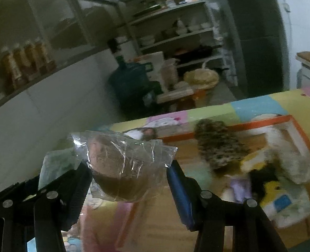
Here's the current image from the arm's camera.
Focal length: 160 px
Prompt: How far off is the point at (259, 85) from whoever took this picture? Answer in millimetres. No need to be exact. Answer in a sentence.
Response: From the lens, the point at (259, 85) is about 1629 mm away.

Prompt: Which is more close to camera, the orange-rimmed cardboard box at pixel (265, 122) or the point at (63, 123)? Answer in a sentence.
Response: In this photo, of the orange-rimmed cardboard box at pixel (265, 122) and the point at (63, 123), the one closer to the camera is the orange-rimmed cardboard box at pixel (265, 122).

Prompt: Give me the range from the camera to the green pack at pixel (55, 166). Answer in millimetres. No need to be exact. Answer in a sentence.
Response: The green pack at pixel (55, 166) lies at roughly 153 mm from the camera.

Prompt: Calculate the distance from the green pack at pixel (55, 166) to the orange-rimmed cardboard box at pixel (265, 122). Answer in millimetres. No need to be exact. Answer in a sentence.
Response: The distance of the green pack at pixel (55, 166) from the orange-rimmed cardboard box at pixel (265, 122) is about 347 mm.

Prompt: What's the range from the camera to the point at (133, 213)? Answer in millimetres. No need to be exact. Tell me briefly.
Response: The depth of the point at (133, 213) is 206 mm.

